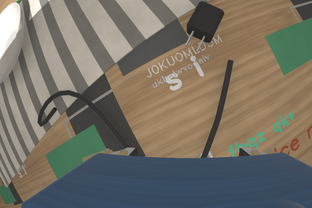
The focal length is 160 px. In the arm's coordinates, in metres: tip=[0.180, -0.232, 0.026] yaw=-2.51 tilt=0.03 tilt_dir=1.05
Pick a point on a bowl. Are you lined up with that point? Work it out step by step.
Bowl: at (6, 45)
Where the gripper would land: (188, 145)
Offset right in the picture: about -0.360 m
Offset up in the picture: about 0.165 m
Picture right, in the arm's axes = (cos(yaw), sin(yaw)) = (cos(-2.51), sin(-2.51)) = (-0.807, -0.590)
Picture up, in the arm's axes = (-sin(yaw), cos(yaw)) = (0.590, -0.807)
Move = offset right * picture right + offset up * picture up = -0.360 * (-0.807, -0.590) + 0.165 * (0.590, -0.807) = (0.388, 0.079) m
Goal = tip + move = (0.180, -0.232) + (0.388, 0.079) = (0.568, -0.153) m
Distance to move = sqrt(0.388^2 + 0.079^2) = 0.396 m
Lined up (within 0.02 m)? 0.396 >= 0.02, so no
